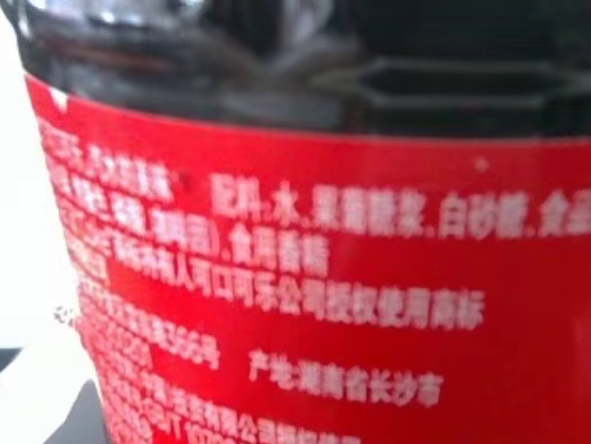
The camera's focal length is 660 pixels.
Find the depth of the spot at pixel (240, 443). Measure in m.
0.051 m

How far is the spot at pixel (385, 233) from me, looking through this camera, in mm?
41 mm

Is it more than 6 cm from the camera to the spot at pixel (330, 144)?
no

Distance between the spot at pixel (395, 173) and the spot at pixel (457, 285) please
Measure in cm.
0.9 cm

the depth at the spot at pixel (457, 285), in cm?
4.2 cm

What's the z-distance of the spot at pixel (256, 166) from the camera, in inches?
1.7 in

